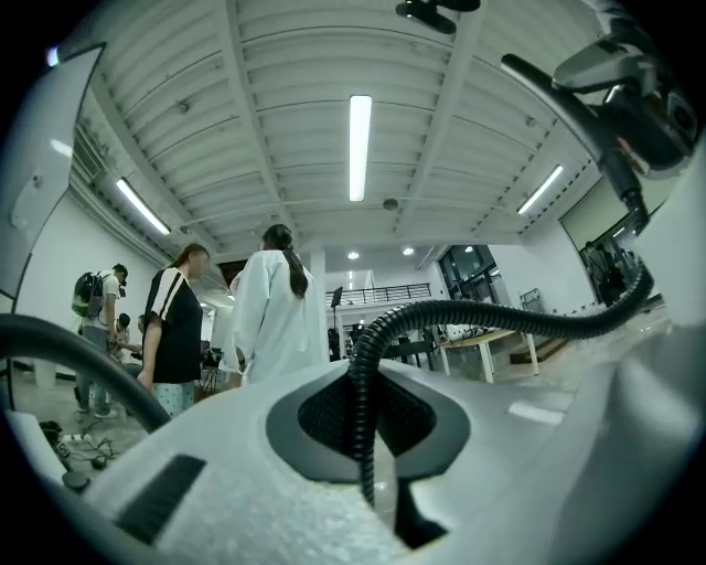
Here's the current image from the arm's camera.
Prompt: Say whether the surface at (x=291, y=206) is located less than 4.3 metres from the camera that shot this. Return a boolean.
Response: true

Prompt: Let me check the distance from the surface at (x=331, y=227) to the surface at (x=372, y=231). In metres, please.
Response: 0.75 metres

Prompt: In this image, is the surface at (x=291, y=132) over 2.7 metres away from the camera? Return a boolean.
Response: false

